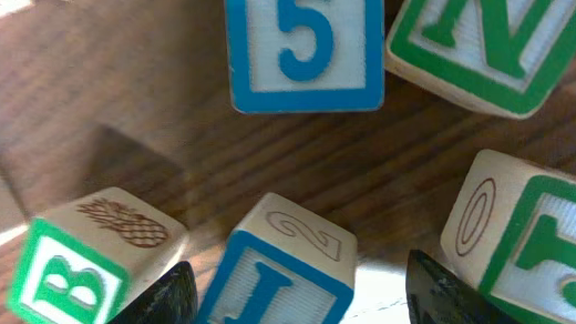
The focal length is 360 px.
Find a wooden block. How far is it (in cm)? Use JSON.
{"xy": [277, 300], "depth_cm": 7.9}
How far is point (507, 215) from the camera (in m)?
0.07
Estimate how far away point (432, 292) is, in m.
0.09
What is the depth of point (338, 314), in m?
0.08
